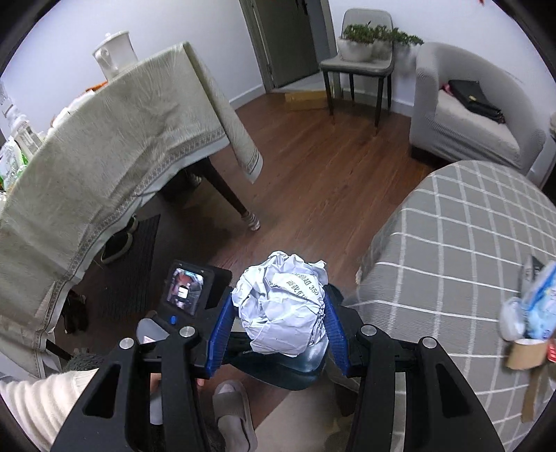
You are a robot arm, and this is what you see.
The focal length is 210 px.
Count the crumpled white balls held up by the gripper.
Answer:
Just one
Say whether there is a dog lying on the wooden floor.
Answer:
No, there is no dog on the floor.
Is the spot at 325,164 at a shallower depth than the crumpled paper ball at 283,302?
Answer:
no
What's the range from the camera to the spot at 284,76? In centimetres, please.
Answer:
about 190.1 cm
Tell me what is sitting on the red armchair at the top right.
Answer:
The armchair is grey, not red, and a dark folded item is lying on it.
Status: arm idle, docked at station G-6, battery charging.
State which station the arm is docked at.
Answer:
The arm is docked at station G-6.
